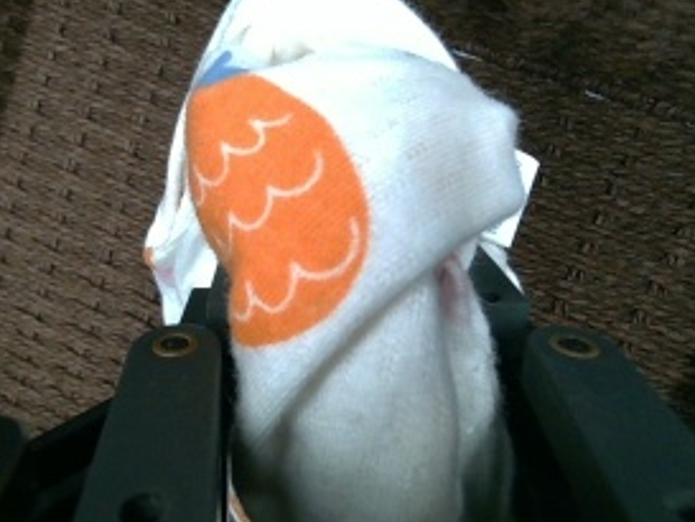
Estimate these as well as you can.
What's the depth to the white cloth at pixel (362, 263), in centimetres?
6.9 centimetres
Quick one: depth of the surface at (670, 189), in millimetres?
199 millimetres
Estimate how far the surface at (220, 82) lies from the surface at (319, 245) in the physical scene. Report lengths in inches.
1.2 inches
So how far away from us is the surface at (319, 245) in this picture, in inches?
2.8 inches
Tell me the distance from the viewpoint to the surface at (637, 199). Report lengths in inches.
7.9 inches
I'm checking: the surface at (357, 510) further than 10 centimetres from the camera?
no
